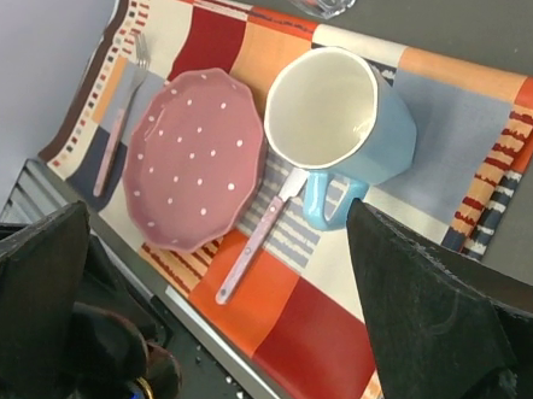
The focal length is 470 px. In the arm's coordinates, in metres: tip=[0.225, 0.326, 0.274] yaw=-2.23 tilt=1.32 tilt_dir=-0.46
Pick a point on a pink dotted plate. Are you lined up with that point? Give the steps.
Pink dotted plate: at (197, 150)
Spot straight below the gripper: (439, 281)
Gap right in the image ≈ -0.221 m
Gap up in the image ≈ 0.149 m
Image right, in the arm's axes = (cos(yaw), sin(yaw)) = (cos(-2.23), sin(-2.23)) = (-0.612, -0.790)
Image up, in the arm's axes = (-sin(yaw), cos(yaw)) = (0.790, -0.612)
Move = gap right × image right + gap up × image up = -0.221 × (-0.612, -0.790) + 0.149 × (0.790, -0.612) = (0.253, 0.083) m
Goal = tip + move = (0.225, 0.326) + (0.253, 0.083) = (0.478, 0.409) m
Distance to move = √(0.253² + 0.083²) = 0.266 m
Lined up (within 0.02 m)? 0.266 ≥ 0.02, so no
